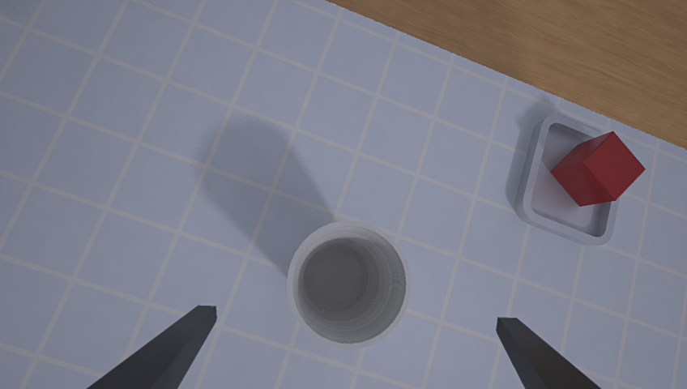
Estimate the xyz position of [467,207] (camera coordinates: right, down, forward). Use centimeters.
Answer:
(10.3, 1.0, 32.6)

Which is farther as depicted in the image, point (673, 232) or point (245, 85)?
point (673, 232)

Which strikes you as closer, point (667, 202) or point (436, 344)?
point (436, 344)

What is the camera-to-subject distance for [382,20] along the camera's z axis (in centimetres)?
107.2

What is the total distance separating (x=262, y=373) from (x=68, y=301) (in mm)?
143

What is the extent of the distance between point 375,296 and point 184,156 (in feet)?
0.58

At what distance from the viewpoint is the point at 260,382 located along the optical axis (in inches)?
11.03

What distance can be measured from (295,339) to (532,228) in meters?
0.22

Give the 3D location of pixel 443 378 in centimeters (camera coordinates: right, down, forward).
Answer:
(7.7, 14.2, 30.1)

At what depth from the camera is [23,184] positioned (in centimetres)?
27.6

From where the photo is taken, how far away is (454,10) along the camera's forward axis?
1.11 metres

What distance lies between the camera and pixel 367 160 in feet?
1.05

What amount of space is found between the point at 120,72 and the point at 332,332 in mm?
250

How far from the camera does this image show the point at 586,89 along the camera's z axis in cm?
114.2

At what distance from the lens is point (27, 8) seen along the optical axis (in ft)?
0.97

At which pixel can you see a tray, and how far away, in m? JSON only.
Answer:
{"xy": [550, 196], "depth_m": 0.336}

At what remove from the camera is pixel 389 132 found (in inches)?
12.82

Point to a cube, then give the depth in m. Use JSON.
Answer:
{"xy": [598, 170], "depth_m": 0.302}

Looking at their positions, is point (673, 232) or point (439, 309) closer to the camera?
point (439, 309)
